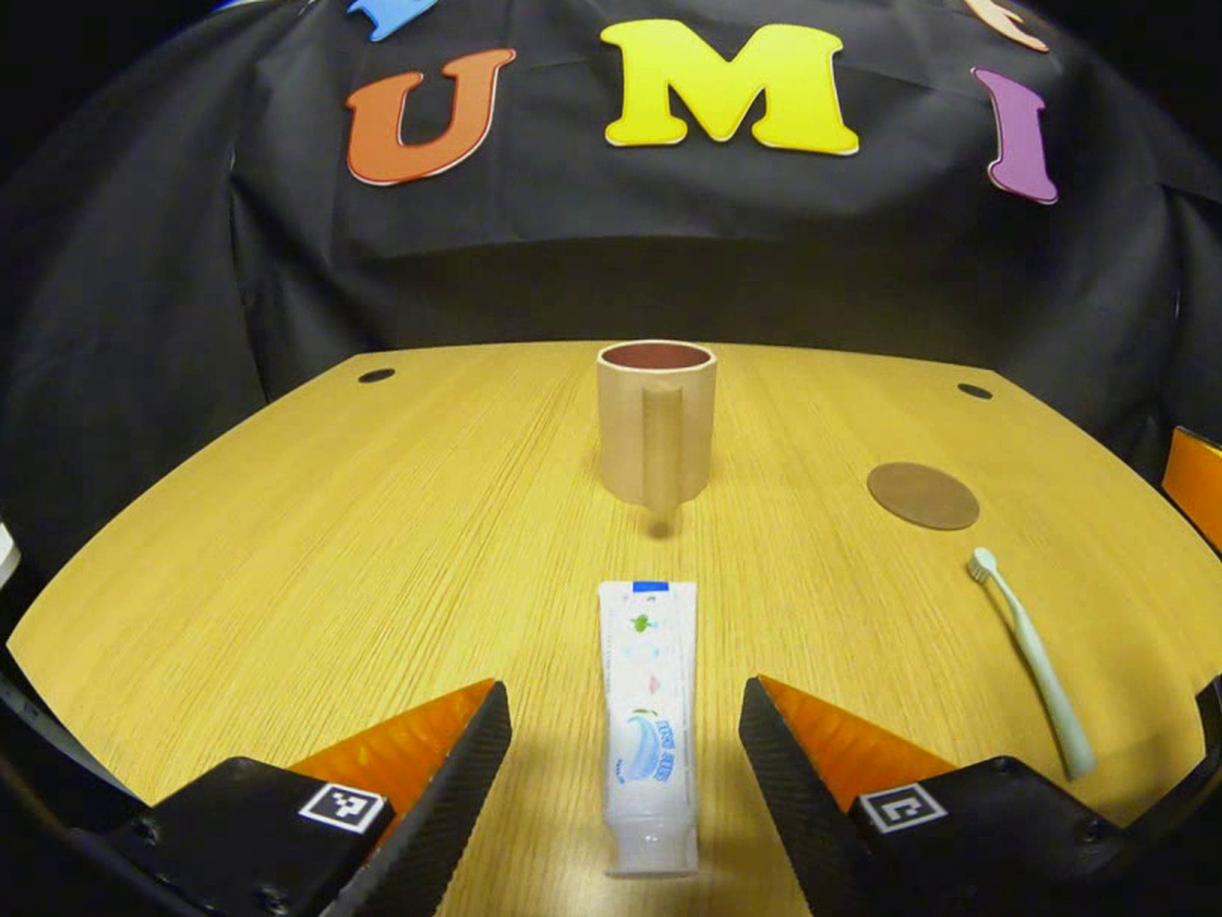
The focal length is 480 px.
How far is the round brown coaster from me, looking through this camera? Round it.
Answer:
0.32 meters or so.
Can the hand, opened 0.054 meters, get around the beige cup?
Answer:
No.
For this image, determine the depth of the beige cup. Round it.
Answer:
I'd say 0.27 meters.
